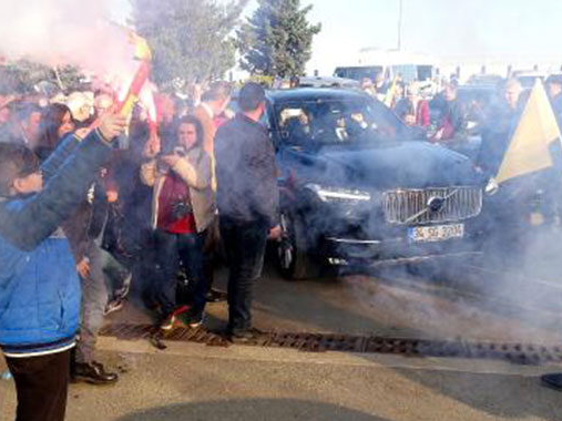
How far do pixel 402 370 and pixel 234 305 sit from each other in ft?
4.57

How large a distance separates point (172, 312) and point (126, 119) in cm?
333

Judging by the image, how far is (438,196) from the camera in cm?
654

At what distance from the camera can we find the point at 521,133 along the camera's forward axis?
14.4 ft

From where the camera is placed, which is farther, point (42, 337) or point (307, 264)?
point (307, 264)

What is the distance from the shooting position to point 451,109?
11.6 m

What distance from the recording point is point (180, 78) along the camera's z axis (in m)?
7.82

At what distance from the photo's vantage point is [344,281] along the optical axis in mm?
6944

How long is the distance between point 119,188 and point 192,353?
1.72 m

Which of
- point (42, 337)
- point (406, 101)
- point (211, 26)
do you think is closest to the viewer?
point (42, 337)

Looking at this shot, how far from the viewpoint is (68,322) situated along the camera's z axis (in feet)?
9.88

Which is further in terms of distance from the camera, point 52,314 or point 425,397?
point 425,397

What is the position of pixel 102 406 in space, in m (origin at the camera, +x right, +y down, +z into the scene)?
(-1.12, 1.22, 4.38)

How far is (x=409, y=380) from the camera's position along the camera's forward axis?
183 inches

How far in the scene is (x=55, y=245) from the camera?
9.74 ft

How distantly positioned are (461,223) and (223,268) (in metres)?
2.66

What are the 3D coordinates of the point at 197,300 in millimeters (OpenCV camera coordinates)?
(-679, 738, 5737)

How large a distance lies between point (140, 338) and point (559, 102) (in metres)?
4.80

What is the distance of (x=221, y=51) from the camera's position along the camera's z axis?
7149 mm

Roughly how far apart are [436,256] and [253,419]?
302 centimetres

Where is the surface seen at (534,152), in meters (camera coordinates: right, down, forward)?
(1.56, -0.36, 4.35)

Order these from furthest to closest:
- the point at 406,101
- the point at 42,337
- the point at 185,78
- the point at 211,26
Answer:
the point at 406,101 → the point at 185,78 → the point at 211,26 → the point at 42,337

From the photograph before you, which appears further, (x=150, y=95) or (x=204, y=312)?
(x=204, y=312)
